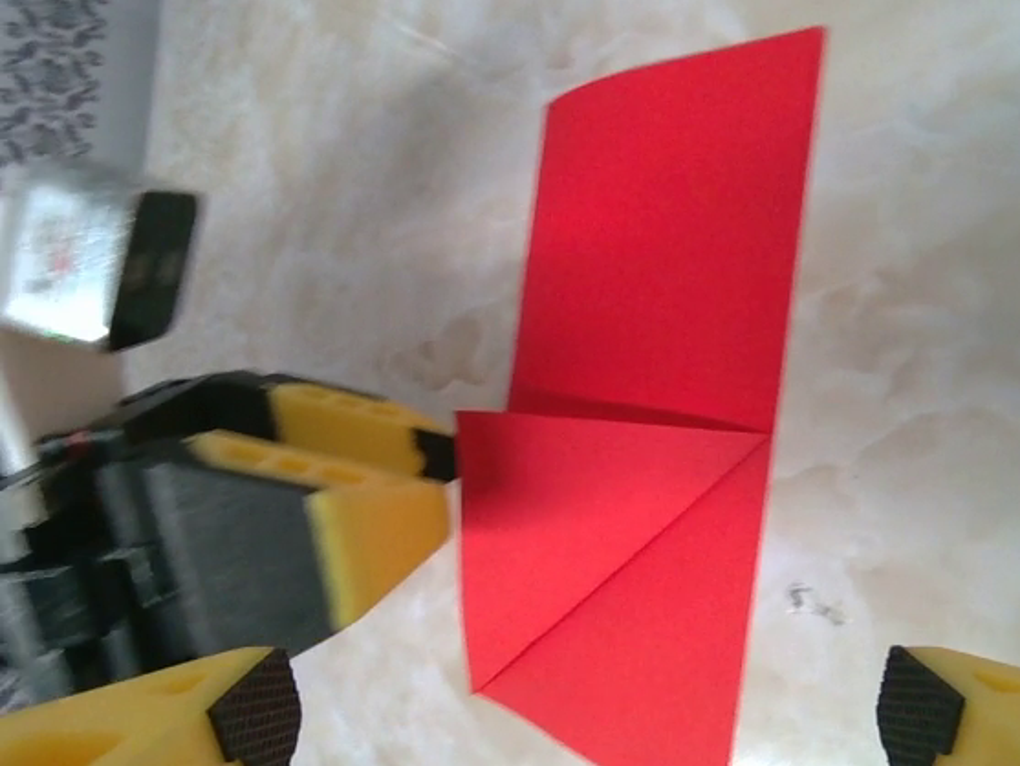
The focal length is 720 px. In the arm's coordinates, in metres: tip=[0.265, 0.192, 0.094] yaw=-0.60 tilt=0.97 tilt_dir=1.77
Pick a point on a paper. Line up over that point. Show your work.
Paper: at (612, 503)
Going straight down, the gripper lands at: (876, 623)
Error right in the picture ≈ -0.073 m
Error up in the picture ≈ 0.027 m
Picture right, in the arm's axes = (cos(yaw), sin(yaw)) = (cos(-0.60), sin(-0.60)) = (0.825, -0.565)
Picture up, in the arm's axes = (-sin(yaw), cos(yaw)) = (0.565, 0.825)
Move = error right × picture right + error up × picture up = -0.073 × (0.825, -0.565) + 0.027 × (0.565, 0.825) = (-0.045, 0.064) m
Target = tip + move = (0.265, 0.192) + (-0.045, 0.064) = (0.220, 0.256) m
Distance to move = √((-0.045)² + 0.064²) = 0.078 m
Already lined up (within 0.02 m)? 0.078 ≥ 0.02, so no
